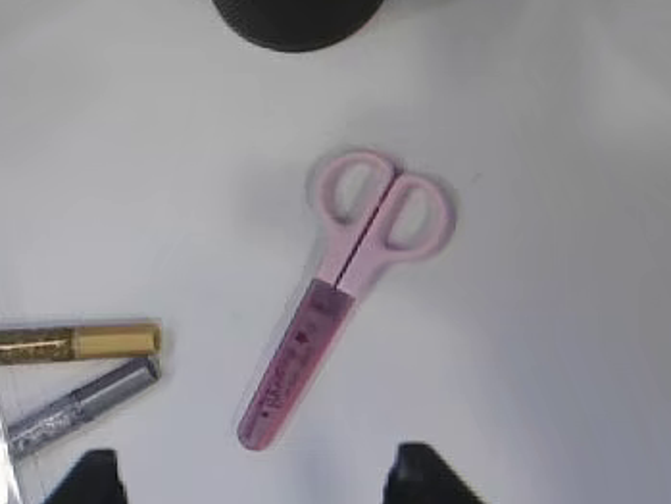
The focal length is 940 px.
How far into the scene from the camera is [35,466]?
1.194 ft

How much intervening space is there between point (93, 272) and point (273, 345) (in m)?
0.081

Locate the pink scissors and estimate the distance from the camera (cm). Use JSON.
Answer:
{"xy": [341, 293], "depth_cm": 35.9}

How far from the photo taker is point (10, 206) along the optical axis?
389 mm

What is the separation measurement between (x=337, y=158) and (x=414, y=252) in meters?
0.049

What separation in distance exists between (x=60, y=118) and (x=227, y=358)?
0.127 metres

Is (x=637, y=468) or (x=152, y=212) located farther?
(x=152, y=212)

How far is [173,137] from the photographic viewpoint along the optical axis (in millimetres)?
386

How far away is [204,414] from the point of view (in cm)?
36.0

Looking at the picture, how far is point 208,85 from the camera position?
38.9 centimetres

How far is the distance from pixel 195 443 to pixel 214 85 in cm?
14.5

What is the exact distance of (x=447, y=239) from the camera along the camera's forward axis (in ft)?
1.194

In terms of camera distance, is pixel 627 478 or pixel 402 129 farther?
pixel 402 129

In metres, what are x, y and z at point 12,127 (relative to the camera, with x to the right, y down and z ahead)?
(-0.138, -0.053, 0.396)

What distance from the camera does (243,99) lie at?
0.386 metres

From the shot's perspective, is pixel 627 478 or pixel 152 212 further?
pixel 152 212

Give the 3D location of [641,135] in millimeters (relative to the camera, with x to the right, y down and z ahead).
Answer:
(113, -43, 363)

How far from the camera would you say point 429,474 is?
0.108m
